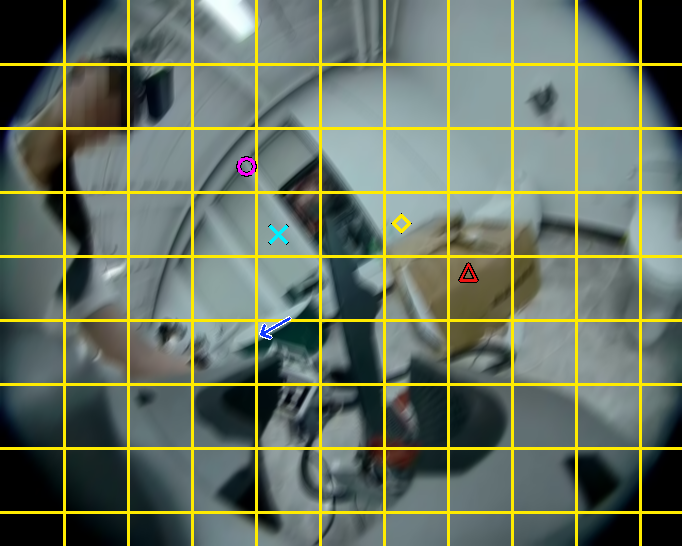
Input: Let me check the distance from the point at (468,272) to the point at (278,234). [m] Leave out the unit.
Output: 2.06
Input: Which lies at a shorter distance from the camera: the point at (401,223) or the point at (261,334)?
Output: point at (401,223)
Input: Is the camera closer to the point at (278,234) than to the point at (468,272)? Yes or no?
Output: No.
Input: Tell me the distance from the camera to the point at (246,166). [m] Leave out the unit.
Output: 1.62
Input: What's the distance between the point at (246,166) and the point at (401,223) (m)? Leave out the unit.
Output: 2.01
